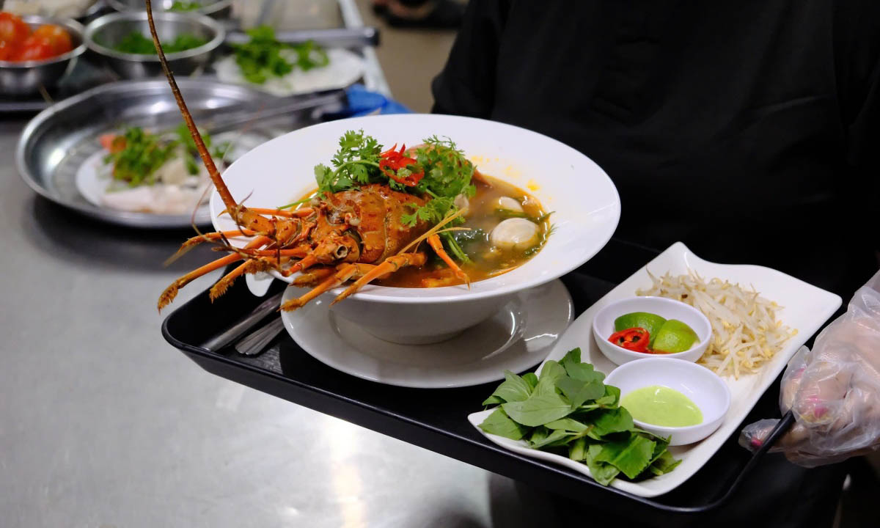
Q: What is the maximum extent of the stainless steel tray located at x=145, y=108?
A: about 35.5 centimeters
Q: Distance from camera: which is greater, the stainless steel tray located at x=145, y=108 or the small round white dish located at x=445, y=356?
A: the stainless steel tray
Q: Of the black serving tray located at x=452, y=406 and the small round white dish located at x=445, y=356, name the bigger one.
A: the black serving tray
